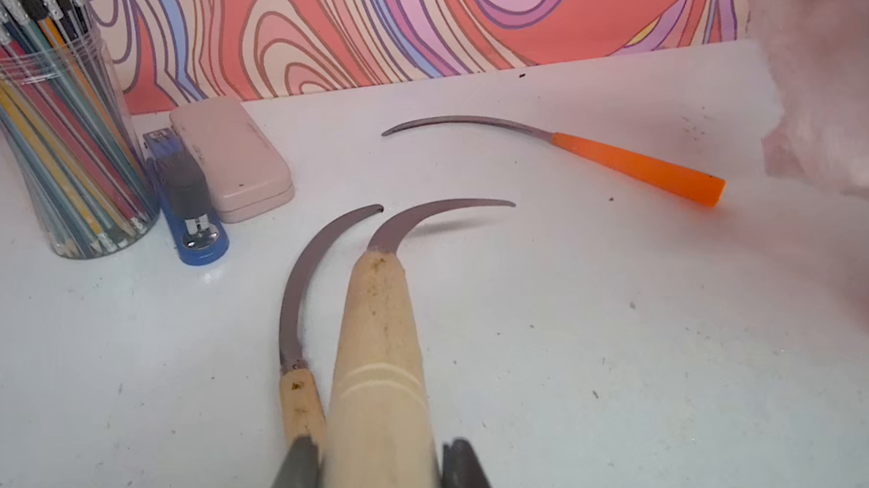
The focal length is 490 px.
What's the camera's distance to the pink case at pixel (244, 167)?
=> 40.8 centimeters
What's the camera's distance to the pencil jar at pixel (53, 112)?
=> 31.4 centimeters
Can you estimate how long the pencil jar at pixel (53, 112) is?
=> 14.4 centimeters
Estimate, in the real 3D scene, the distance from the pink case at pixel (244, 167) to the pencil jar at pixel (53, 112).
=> 13.9 centimeters
